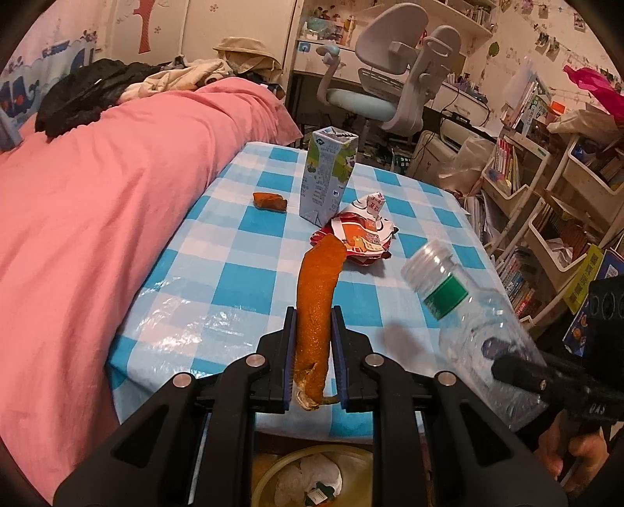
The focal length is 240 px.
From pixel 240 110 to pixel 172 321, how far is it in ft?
1.765

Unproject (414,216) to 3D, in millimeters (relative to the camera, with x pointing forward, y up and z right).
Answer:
(389, 65, 182)

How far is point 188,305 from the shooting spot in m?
0.192

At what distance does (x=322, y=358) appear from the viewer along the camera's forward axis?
0.331ft

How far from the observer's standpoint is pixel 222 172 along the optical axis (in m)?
0.355

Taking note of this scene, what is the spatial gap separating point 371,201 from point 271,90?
68.7 centimetres

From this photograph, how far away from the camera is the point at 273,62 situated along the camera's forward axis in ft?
2.759

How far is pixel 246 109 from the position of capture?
53.2cm

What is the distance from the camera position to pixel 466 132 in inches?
34.63

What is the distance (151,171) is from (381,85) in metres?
0.765

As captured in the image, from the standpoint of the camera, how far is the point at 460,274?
0.137 meters

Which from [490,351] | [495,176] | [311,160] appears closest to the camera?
[490,351]

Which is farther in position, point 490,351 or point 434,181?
point 434,181

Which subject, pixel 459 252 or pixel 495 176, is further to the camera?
pixel 495 176

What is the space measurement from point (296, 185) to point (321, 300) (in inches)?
11.72

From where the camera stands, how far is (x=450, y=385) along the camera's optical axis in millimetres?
59

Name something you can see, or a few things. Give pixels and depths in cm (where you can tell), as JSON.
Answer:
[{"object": "pink cover", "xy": [98, 195]}, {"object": "blue checked table", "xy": [218, 250], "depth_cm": 24.7}, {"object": "crumpled snack wrapper", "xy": [365, 230], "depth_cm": 30.6}, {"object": "yellow bin", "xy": [312, 476]}, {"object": "milk carton", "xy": [328, 176], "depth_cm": 27.6}, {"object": "desk chair", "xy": [395, 34]}]

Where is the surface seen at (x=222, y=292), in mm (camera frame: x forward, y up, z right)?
(212, -36, -82)
